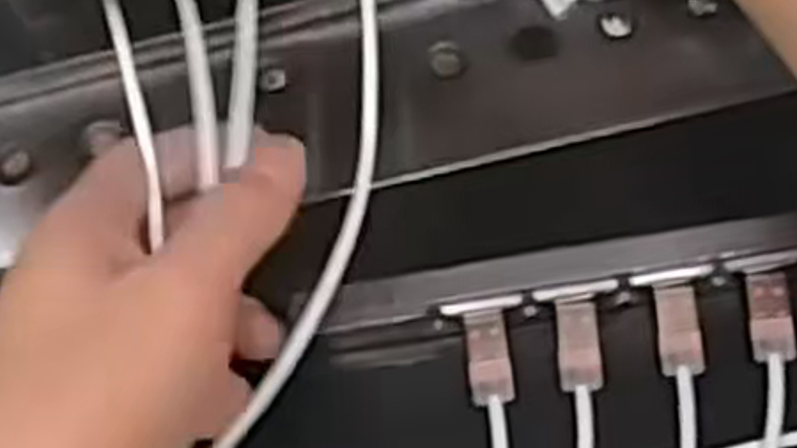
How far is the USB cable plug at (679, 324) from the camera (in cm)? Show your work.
Edge pixels: (674, 285), (683, 373)
Real span ≈ 2.6 cm
Apparent span = √((683 − 674)² + (373 − 285)²) = 88 px
Focal length ≈ 1300 px
Distance = focal length × real span / apparent span = 1300 × 2.6 / 88 = 38.4 cm
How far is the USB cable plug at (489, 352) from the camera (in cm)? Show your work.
Edge pixels: (481, 311), (494, 402)
Real span ≈ 2.7 cm
Apparent span = √((494 − 481)² + (402 − 311)²) = 92 px
Distance = focal length × real span / apparent span = 1300 × 2.7 / 92 = 38.2 cm
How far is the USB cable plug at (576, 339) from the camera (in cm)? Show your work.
Edge pixels: (574, 299), (582, 388)
Real span ≈ 2.7 cm
Apparent span = √((582 − 574)² + (388 − 299)²) = 89 px
Distance = focal length × real span / apparent span = 1300 × 2.7 / 89 = 39.4 cm
